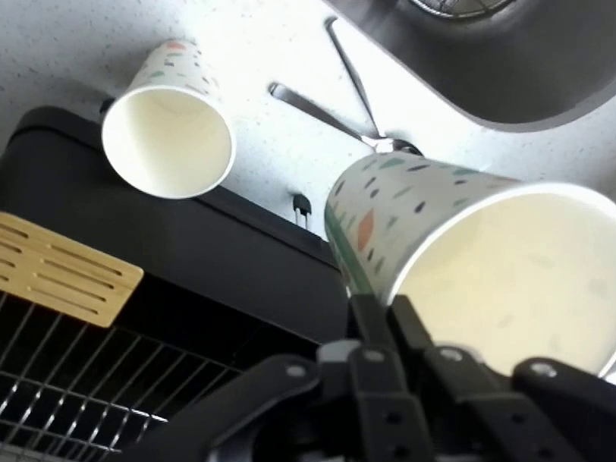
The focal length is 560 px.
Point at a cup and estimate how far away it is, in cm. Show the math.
Location: (167, 127)
Opposite edges: (106, 156), (219, 100)
Size in the image = √((219 − 106)² + (156 − 100)²) = 126 px
Actual size ≈ 8.8 cm
Depth = focal length × actual size ÷ size in the image = 560 × 8.8 ÷ 126 = 39.1 cm
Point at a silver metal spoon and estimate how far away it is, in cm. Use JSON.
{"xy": [328, 118], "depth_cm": 48.5}
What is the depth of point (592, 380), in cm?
11.8
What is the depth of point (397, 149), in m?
0.496
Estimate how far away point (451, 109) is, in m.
0.488
